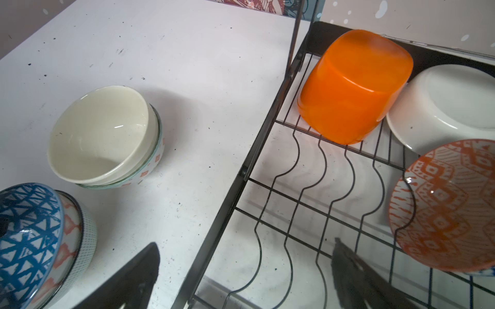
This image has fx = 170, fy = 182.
The horizontal direction the black rack at (323, 32) must move in the image to reach the patterned bowl at (447, 237) is right.
from the camera's view, the plain white bowl at (104, 135) is, relative to the black rack at (323, 32), on the left.
Pushing the black rack at (323, 32) to the patterned bowl at (447, 237) moves it, in depth from the camera, closer
Keeping the gripper fixed, to line up with it the dish rack at (312, 188) would have to be pushed in this view to the left.
Sliding the black rack at (323, 32) over to the plain white bowl at (104, 135) would move it in the image in this vertical direction: down.
Vertical direction in the photo, the plain white bowl at (104, 135) to the dish rack at (312, 188): down.
